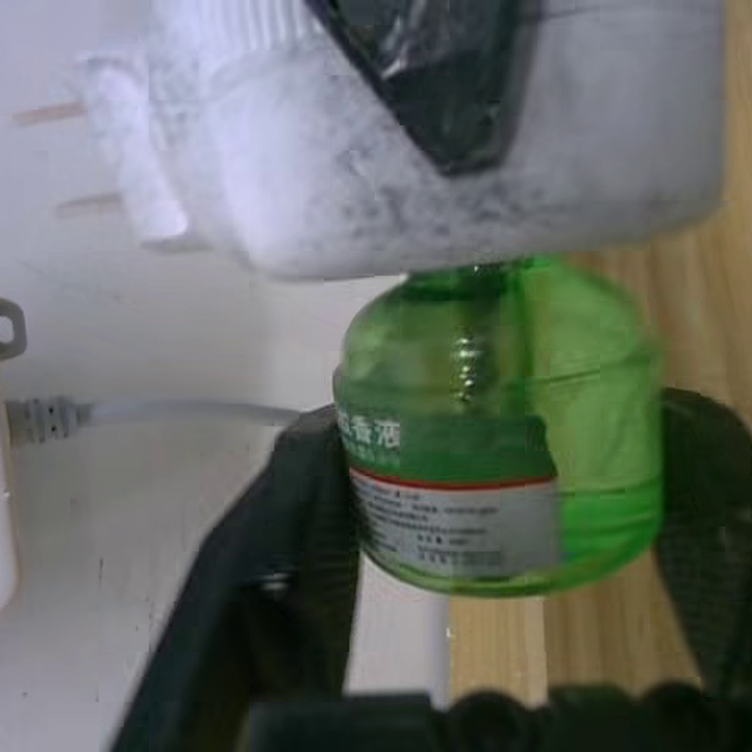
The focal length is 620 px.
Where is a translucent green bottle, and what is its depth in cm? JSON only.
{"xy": [472, 419], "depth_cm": 6.9}
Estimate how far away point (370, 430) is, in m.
0.074
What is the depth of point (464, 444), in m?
0.070
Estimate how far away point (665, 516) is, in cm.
8.0
